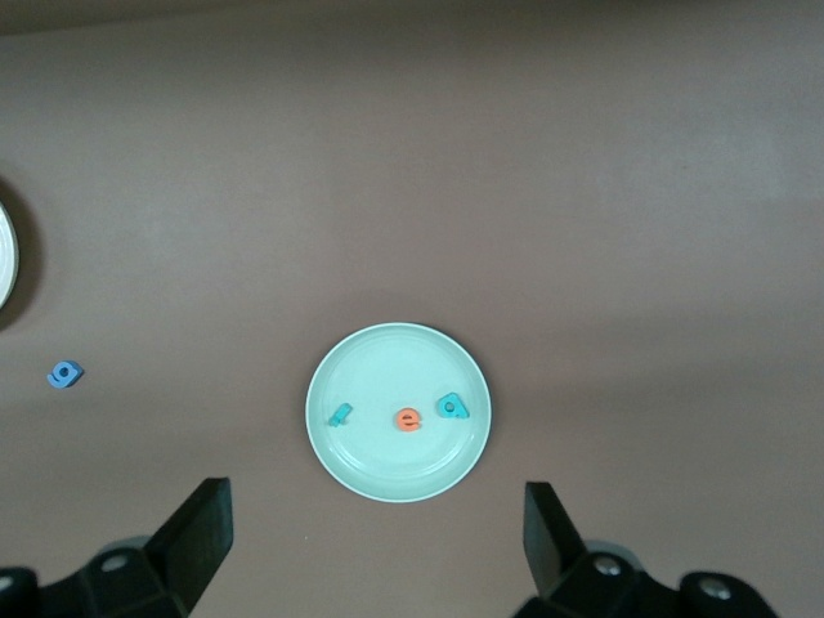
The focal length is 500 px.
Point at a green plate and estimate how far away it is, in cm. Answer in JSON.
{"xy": [401, 470], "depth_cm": 55.8}
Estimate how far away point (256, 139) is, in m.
0.528
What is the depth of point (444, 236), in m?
0.536
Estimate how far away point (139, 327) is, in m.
0.552
